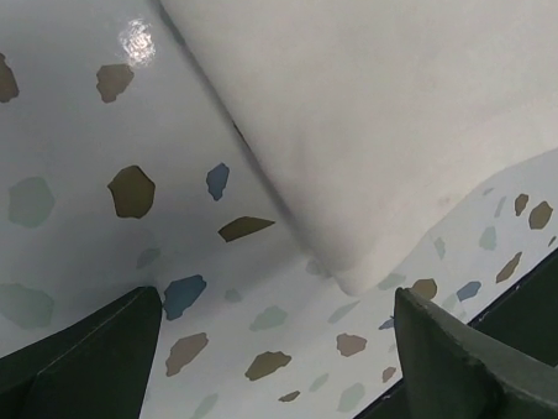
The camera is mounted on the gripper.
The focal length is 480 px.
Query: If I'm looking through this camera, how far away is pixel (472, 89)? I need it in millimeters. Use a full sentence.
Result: Along the camera's viewing axis, pixel (472, 89) is 158 mm out.
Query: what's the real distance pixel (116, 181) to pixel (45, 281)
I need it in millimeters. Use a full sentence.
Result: The distance from pixel (116, 181) to pixel (45, 281) is 36 mm.
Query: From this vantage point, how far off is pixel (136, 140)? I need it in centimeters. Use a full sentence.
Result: Relative to the camera, pixel (136, 140) sits at a depth of 12.7 cm.
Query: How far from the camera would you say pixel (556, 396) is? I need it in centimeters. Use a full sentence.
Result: Pixel (556, 396) lies at roughly 6.4 cm from the camera.
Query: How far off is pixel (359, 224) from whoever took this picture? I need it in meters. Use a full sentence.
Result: From the lens, pixel (359, 224) is about 0.162 m away.
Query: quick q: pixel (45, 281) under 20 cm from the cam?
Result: Yes
